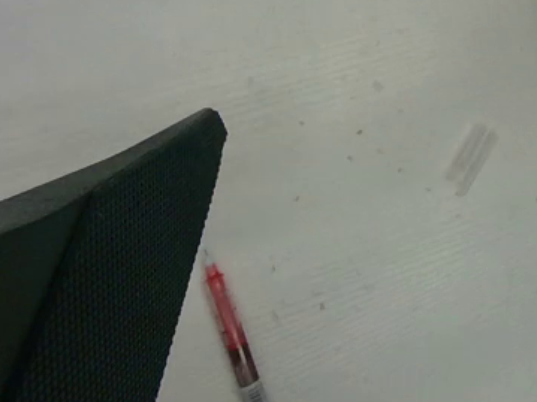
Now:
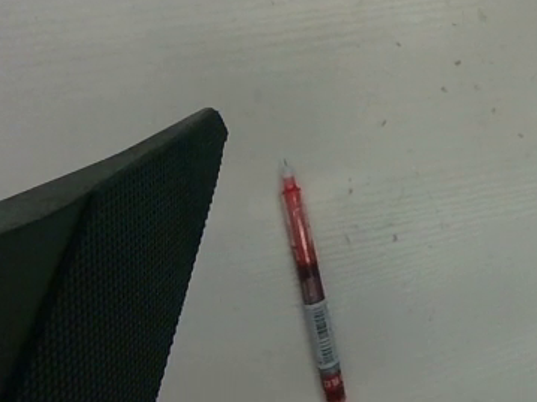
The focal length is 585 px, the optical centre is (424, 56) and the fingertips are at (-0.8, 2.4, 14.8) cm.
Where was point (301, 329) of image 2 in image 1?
out of view
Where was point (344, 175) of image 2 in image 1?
[265, 254]
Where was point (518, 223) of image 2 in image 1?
[438, 272]
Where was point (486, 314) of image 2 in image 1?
[421, 366]
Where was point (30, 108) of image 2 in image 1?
out of view
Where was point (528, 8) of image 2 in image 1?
[419, 72]
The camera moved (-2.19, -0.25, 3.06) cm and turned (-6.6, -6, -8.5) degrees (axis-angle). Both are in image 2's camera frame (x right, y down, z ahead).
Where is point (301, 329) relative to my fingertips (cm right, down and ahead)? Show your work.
Same point in image 1: out of view, so can't triangulate
Estimated depth: about 26.5 cm
Right of the camera: about -5.7 cm
Down from the camera: about 12.5 cm
Offset = (right, down, depth) - fingertips = (-5.7, 12.5, 26.5) - (-0.8, 2.4, 14.8) = (-4.9, 10.1, 11.7) cm
Between the fingers? no
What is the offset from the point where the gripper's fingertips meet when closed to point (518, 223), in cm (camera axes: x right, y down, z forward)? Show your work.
Same point in image 1: (438, 272)
Lens distortion: small
Without the rotation = (438, 272) rotated by (6.6, 6, 8.5) degrees = (472, 203)
Shift in x = 472 - 518 = -46 px
Pixels from centre = 472 - 424 = 48 px
Depth = (focal length * move right - pixels from centre * move ahead) / shift = (585 * (-2.19) - 48 * 3.06) / (-46) = (-1281.15 - 146.88) / (-46) = -1428.03 / (-46) = 31.0 cm
Right of the camera = (x - centre x) * depth / focal length = (518 - 424) * 31.0 / 585 = 5.0 cm
Down from the camera = (y - centre y) * depth / focal length = (223 - 56) * 31.0 / 585 = 8.8 cm
Offset = (right, down, depth) - fingertips = (5.0, 8.8, 31.0) - (-0.8, 2.4, 14.8) = (5.8, 6.4, 16.2) cm
Between the fingers? no
